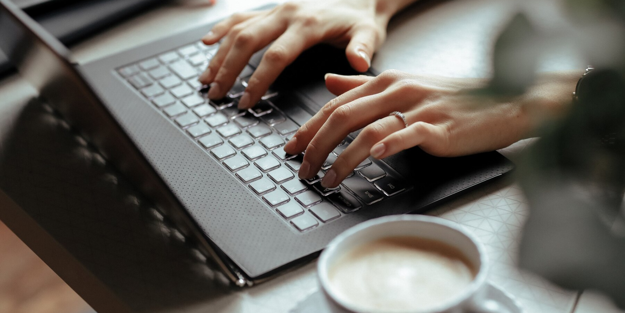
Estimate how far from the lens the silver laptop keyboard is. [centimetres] 64.4 centimeters.
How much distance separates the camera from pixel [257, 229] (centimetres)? 54.0 centimeters.
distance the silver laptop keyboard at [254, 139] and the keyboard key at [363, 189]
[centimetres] 11.4 centimeters.
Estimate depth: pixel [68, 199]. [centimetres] 58.9 centimeters.
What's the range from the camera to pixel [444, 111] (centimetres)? 60.3 centimeters.
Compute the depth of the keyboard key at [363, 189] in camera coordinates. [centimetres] 57.0 centimeters.
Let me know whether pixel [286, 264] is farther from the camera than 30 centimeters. Yes.
